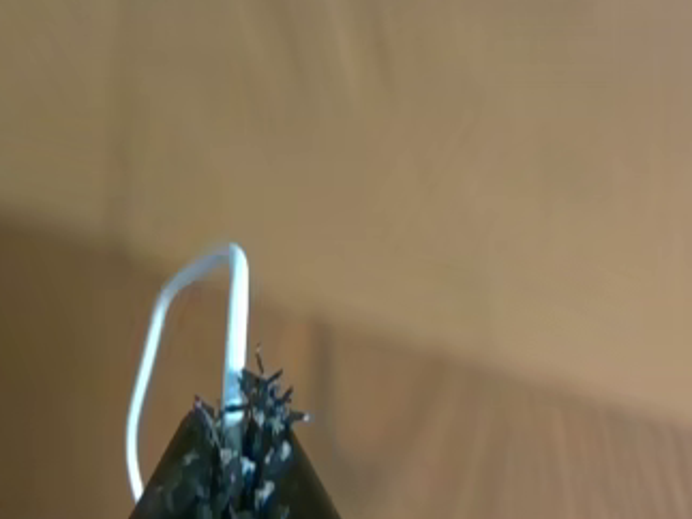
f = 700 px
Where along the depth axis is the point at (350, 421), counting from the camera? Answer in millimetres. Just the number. 331
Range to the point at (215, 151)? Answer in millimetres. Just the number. 315
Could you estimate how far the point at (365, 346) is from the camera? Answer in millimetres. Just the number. 359
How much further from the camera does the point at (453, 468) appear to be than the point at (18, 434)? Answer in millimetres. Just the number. 46
